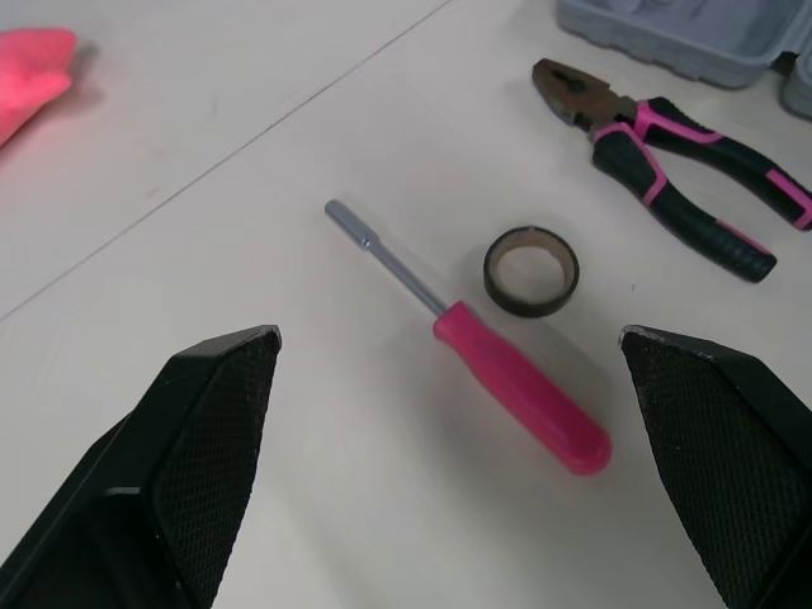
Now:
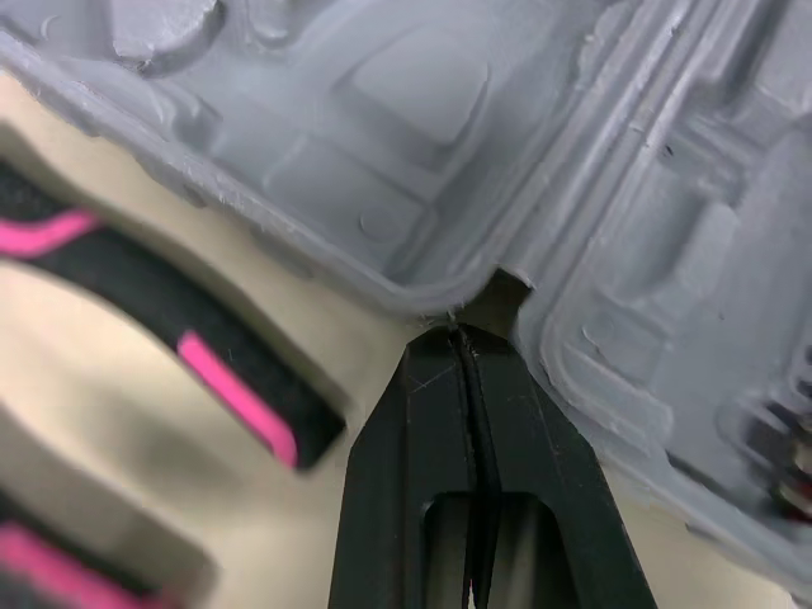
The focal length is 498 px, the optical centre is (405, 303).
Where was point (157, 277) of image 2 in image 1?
[740, 154]
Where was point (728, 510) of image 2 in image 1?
out of view
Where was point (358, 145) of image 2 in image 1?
out of view
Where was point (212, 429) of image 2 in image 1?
[750, 216]
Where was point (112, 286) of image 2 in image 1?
[726, 154]
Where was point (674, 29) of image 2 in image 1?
out of view
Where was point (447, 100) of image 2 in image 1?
out of view
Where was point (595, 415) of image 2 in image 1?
out of view
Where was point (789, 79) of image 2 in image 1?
out of view
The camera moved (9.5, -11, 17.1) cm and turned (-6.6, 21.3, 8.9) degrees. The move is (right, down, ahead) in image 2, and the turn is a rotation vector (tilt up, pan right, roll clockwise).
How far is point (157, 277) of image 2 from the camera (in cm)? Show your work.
In image 1: (740, 154)
Lens distortion: small
Without the rotation = (740, 154) rotated by (6.6, -21.3, -8.9) degrees = (498, 84)
Disparity in x = 498 - 157 = 341 px
Pixels from centre = 498 - 405 = 93 px
Depth = (focal length * move right - pixels from centre * move ahead) / disparity = (498 * 9.5 - 93 * 17.1) / 341 = (4731 - 1590.3) / 341 = 3140.7 / 341 = 9.2 cm
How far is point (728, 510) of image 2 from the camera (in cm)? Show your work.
In image 1: out of view, so can't triangulate
Depth by eye ~ 8.4 cm
